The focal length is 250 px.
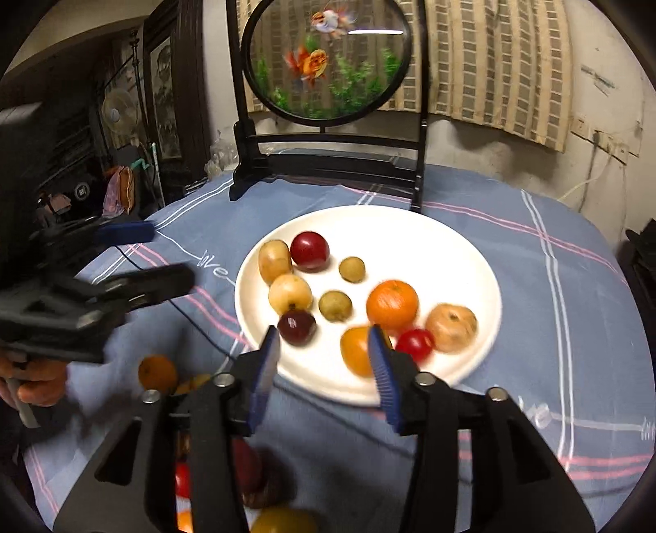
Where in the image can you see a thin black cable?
[196,325]

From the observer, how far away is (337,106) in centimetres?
35.5

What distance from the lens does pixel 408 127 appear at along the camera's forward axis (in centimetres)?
87.0

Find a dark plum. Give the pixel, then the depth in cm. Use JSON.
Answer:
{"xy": [296, 326], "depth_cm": 19.5}

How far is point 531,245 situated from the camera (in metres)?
0.271

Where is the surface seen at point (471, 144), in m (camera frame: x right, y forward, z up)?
(0.576, 0.779, 0.481)

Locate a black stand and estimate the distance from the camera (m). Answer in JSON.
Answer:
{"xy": [328, 62], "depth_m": 0.306}

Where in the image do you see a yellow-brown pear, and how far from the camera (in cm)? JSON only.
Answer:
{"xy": [275, 260], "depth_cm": 23.6}

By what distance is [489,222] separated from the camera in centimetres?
32.5

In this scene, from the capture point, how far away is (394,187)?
44.7 centimetres

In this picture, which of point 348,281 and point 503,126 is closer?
point 348,281

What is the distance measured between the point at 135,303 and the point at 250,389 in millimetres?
69

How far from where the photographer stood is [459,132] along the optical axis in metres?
0.774

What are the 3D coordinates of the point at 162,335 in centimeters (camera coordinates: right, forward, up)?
(-17.3, 22.3, -7.2)

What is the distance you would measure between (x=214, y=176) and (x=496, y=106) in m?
1.341

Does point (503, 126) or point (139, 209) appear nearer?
point (503, 126)

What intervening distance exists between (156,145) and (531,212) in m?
2.074

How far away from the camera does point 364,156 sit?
0.560 m

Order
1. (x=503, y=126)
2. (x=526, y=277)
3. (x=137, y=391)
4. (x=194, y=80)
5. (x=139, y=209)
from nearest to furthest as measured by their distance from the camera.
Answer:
(x=137, y=391), (x=526, y=277), (x=503, y=126), (x=194, y=80), (x=139, y=209)

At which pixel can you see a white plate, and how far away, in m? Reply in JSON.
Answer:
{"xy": [410, 230], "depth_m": 0.302}

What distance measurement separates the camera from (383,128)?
3.019 ft

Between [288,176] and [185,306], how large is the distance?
35.7 cm
